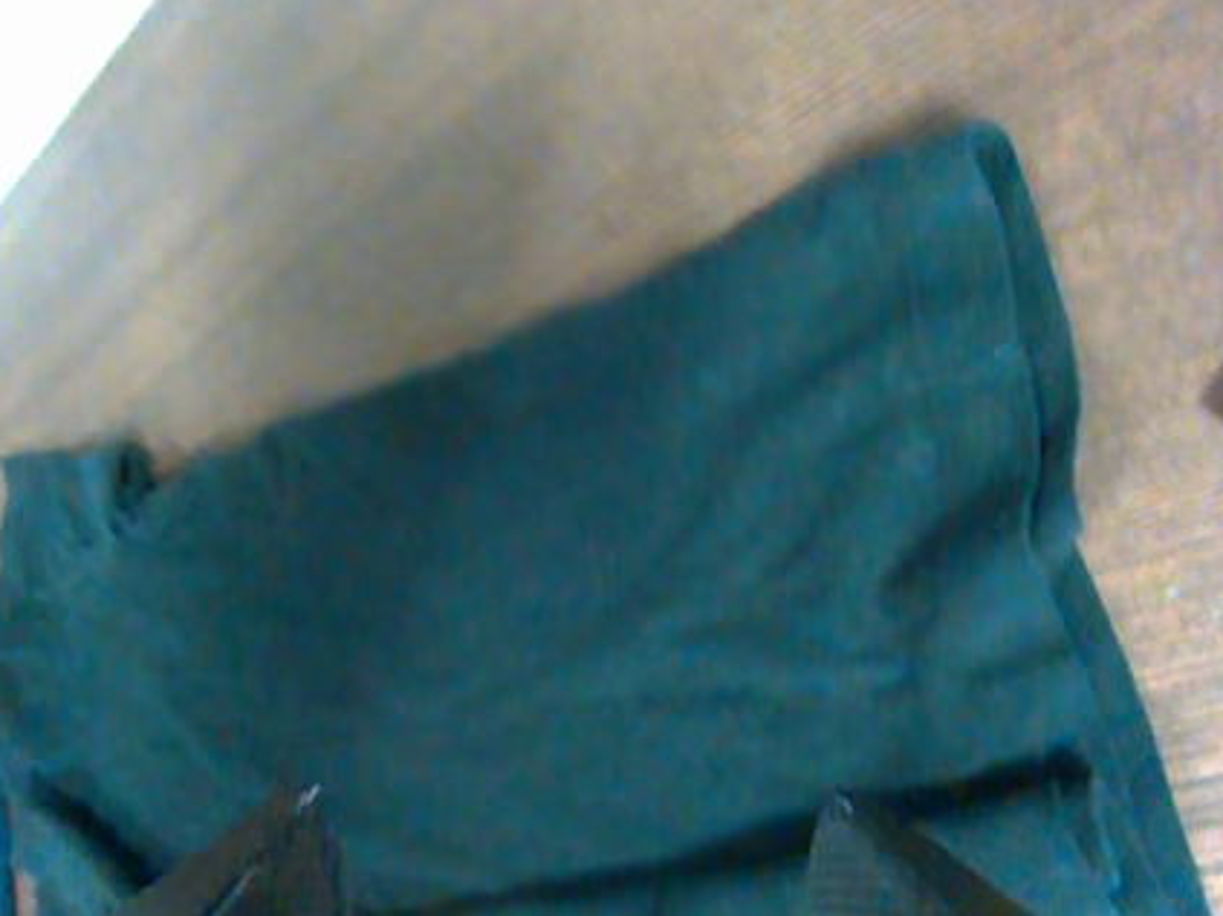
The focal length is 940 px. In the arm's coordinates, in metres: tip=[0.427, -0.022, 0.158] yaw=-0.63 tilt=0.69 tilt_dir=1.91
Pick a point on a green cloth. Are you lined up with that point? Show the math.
Green cloth: at (640, 585)
Spot straight below the gripper: (947, 605)
Offset right in the image ~ -0.088 m
Offset up in the image ~ -0.003 m
Image right, in the arm's axes = (cos(yaw), sin(yaw)) = (cos(-0.63), sin(-0.63)) = (0.808, -0.589)
Image up, in the arm's axes = (-sin(yaw), cos(yaw)) = (0.589, 0.808)
Move = offset right * image right + offset up * image up = -0.088 * (0.808, -0.589) + (-0.003) * (0.589, 0.808) = (-0.073, 0.049) m
Goal = tip + move = (0.427, -0.022) + (-0.073, 0.049) = (0.354, 0.027) m
Distance to move = sqrt((-0.073)**2 + 0.049**2) = 0.088 m
Lined up (within 0.02 m)? 0.088 >= 0.02, so no
